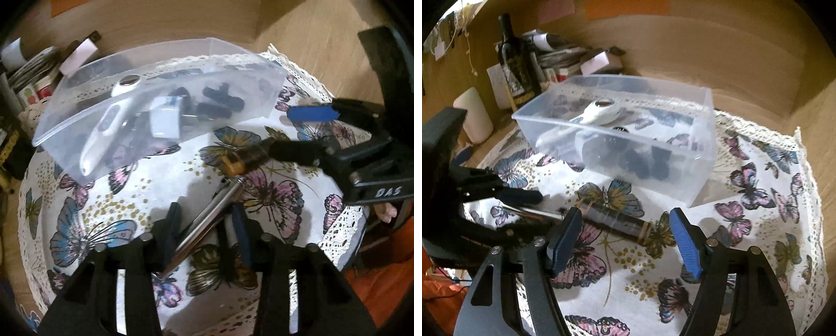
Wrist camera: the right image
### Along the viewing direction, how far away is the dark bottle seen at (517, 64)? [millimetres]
approximately 221 mm

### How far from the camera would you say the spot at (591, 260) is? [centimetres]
approximately 13.1 cm

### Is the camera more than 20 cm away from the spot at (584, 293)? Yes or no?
no

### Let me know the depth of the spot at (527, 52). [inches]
approximately 9.0 in

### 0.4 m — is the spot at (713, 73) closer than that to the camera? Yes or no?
yes

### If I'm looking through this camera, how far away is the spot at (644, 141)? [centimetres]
approximately 12.3 cm

